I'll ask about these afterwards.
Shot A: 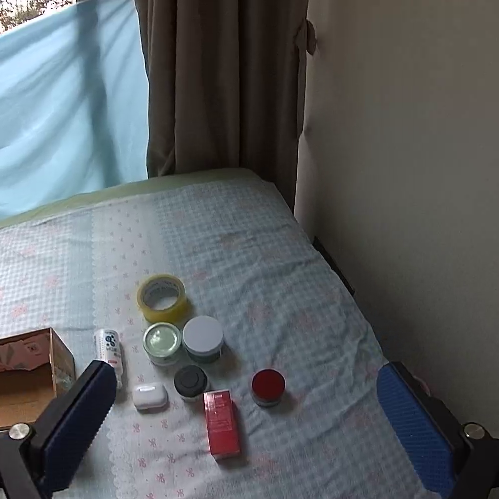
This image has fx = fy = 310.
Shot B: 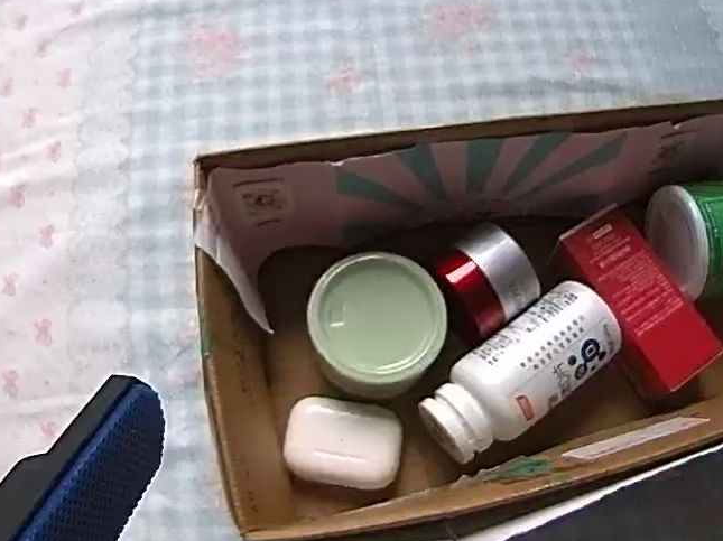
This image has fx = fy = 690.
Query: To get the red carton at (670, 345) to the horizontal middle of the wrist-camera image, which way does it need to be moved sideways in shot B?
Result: left
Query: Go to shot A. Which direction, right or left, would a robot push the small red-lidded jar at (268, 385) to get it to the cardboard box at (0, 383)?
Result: left
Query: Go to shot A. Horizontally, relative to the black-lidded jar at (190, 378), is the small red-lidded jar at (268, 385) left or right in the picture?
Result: right
